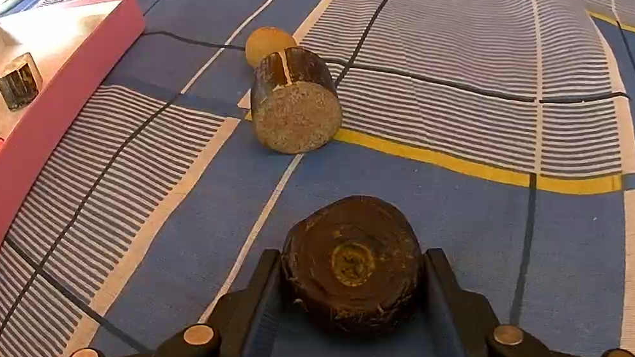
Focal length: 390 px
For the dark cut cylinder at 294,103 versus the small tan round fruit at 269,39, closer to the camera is the dark cut cylinder.
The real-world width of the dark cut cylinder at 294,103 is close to 3.2 cm.
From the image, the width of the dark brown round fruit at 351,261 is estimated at 3.9 cm.
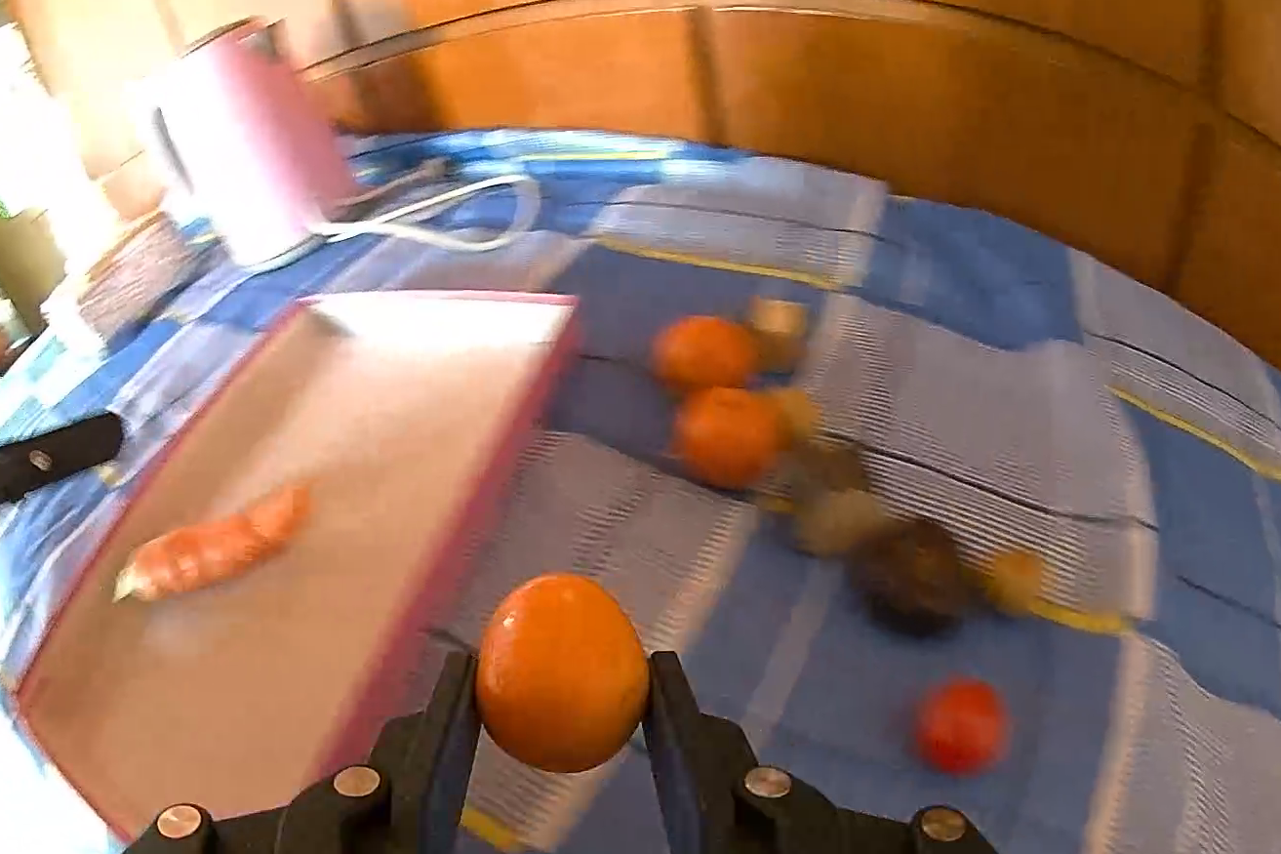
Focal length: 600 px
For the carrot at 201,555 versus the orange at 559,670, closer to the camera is the orange.
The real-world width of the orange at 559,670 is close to 3.2 cm.
